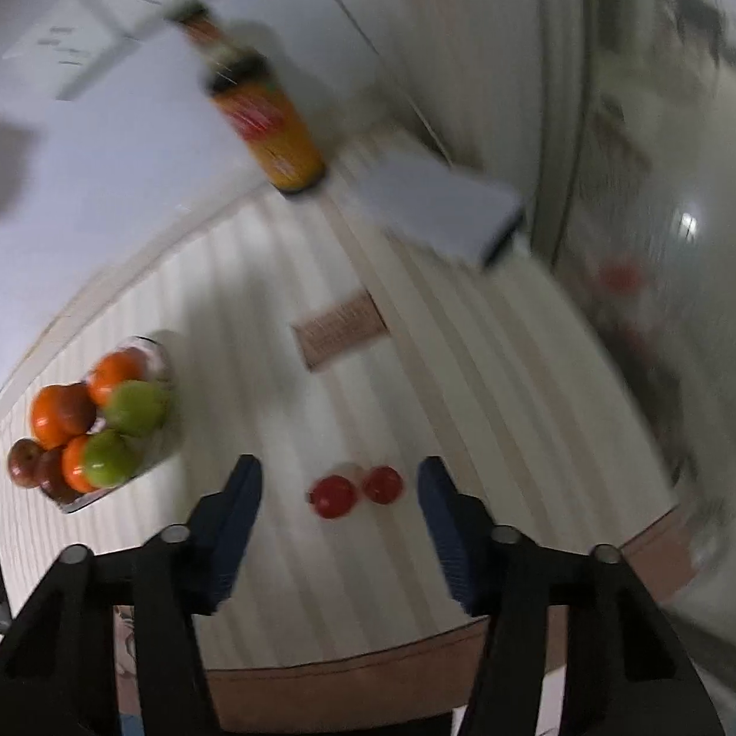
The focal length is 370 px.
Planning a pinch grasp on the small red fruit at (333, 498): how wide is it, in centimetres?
3 centimetres
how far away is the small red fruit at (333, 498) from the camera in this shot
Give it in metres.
0.23 metres
